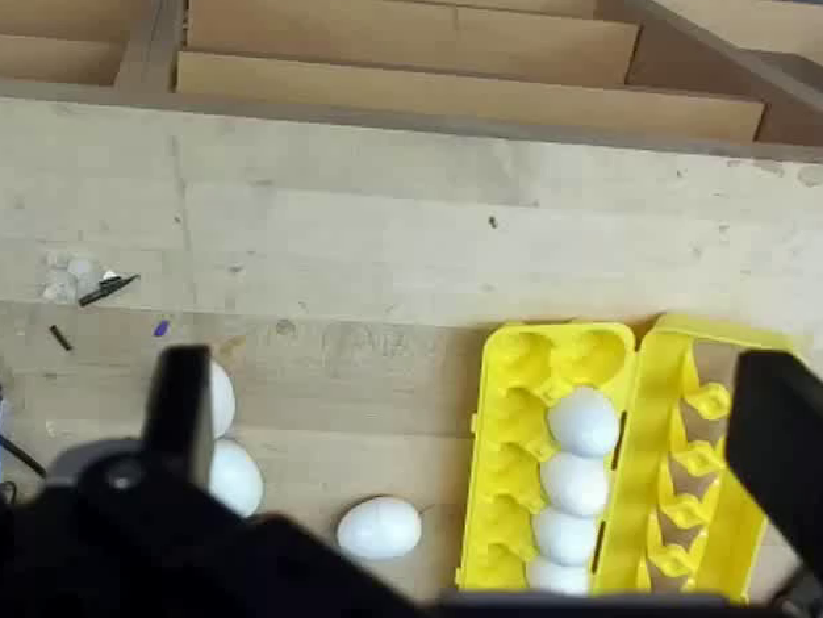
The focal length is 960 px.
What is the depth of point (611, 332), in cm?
63.8
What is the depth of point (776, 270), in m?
0.653
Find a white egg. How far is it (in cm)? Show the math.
Pixel: (377, 534)
Edges: (337, 527), (421, 527)
Size in pixels = 421 − 337 = 84 px
Actual size ≈ 6.1 cm
Depth = focal length × actual size / size in pixels = 960 × 6.1 / 84 = 69.7 cm
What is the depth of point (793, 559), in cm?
77.2
